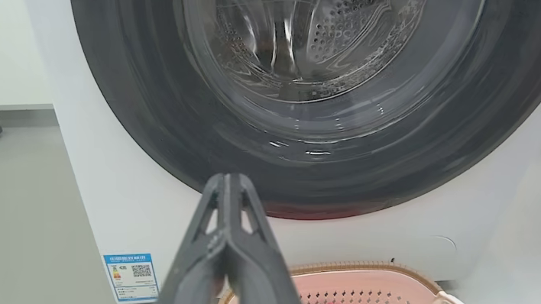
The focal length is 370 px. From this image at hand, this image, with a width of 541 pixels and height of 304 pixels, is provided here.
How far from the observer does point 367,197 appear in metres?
0.476

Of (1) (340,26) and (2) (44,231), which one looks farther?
(2) (44,231)

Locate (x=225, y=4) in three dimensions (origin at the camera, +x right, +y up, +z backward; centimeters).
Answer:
(-4.7, 15.2, -38.5)

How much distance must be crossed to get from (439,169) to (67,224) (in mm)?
709

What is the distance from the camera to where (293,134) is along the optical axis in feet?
1.472

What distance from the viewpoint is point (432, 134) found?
1.521 feet

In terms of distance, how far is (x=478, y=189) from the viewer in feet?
1.827

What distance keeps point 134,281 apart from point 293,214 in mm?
292

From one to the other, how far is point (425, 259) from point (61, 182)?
0.810 metres

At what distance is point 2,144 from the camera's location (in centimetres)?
98.5

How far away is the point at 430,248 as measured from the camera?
0.619 meters

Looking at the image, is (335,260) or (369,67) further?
(335,260)

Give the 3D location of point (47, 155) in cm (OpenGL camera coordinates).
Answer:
(-61.5, -0.7, -95.7)

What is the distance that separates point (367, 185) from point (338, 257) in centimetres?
17.8

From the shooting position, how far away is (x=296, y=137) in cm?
45.0

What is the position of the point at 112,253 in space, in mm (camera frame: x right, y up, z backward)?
(-235, -152, -522)

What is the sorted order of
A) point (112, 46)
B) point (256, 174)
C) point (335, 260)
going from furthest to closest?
point (335, 260), point (256, 174), point (112, 46)

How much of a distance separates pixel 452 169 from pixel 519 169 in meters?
0.138

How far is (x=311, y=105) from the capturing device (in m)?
0.457

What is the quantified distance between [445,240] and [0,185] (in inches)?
38.25

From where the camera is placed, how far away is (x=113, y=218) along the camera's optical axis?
0.483m

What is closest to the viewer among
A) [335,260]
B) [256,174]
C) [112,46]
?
[112,46]

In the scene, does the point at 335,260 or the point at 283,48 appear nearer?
the point at 283,48
